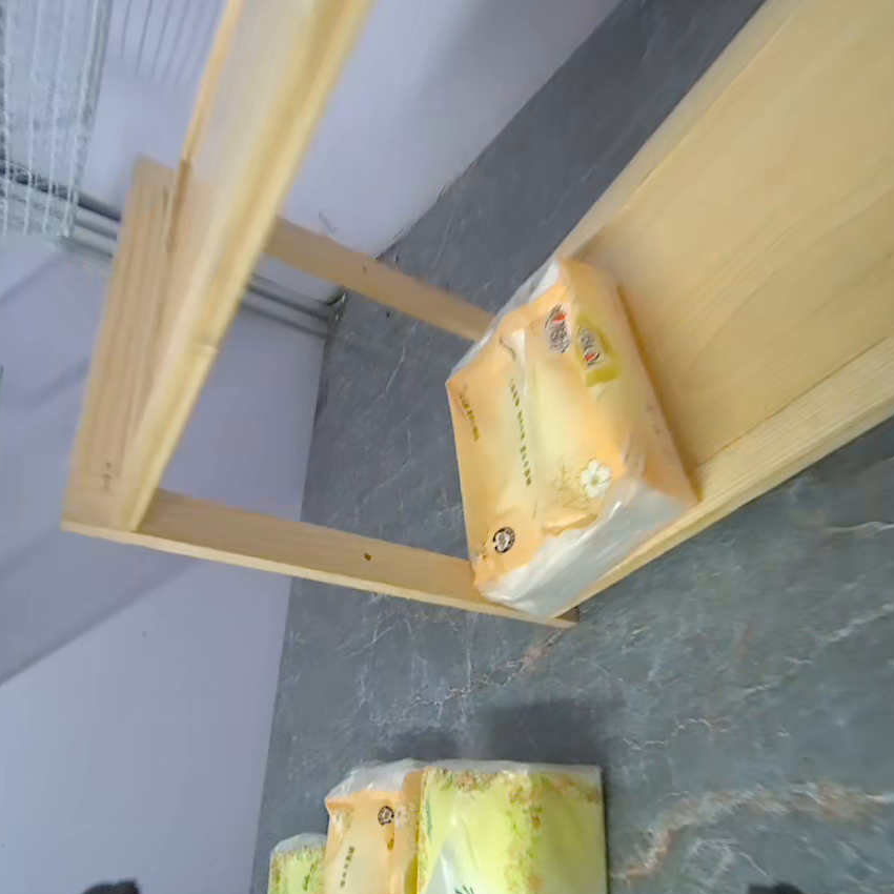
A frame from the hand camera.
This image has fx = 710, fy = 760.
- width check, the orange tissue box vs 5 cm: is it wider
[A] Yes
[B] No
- A
